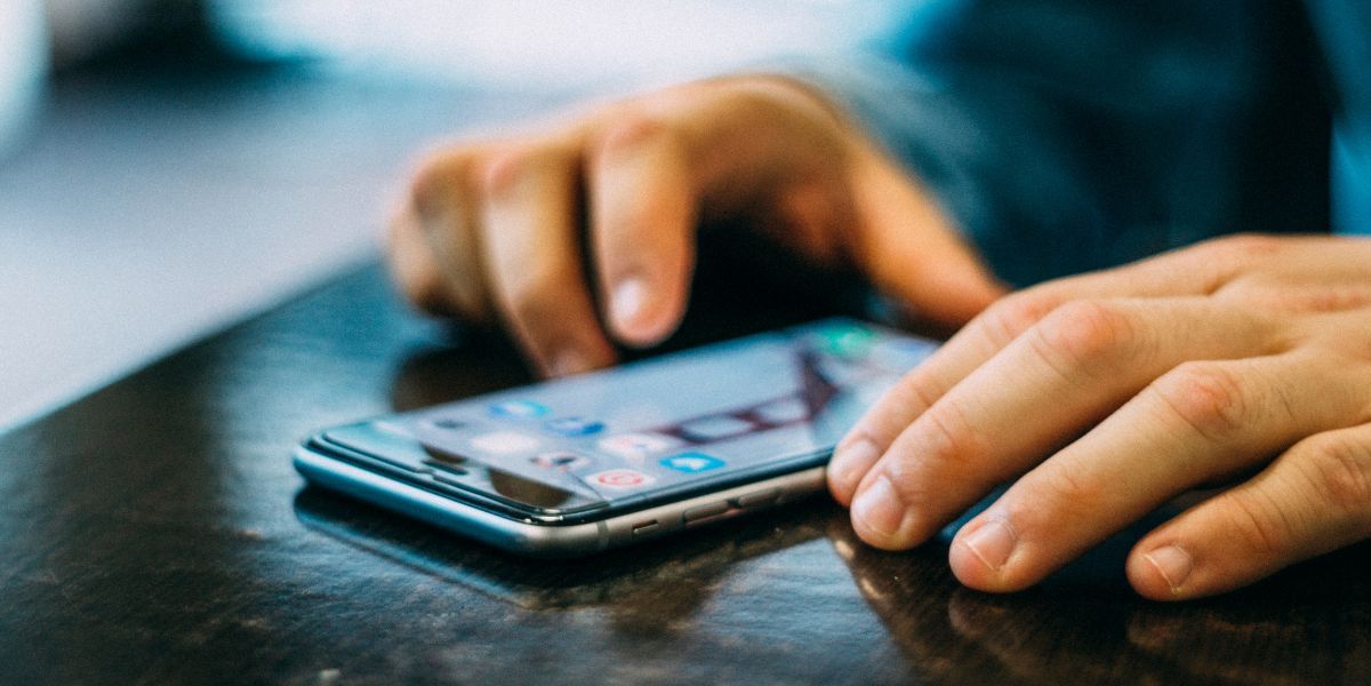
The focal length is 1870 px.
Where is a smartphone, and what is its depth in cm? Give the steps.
Location: (624, 439)
Edge pixels: (306, 478), (931, 351)
Span in pixels = √((931 − 306)² + (478 − 351)²) = 638 px
Physical span ≈ 11.5 cm
Distance = focal length × physical span ÷ span in pixels = 1870 × 11.5 ÷ 638 = 33.7 cm
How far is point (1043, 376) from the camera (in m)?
0.31
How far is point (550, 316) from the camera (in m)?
0.44
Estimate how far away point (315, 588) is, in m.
0.29
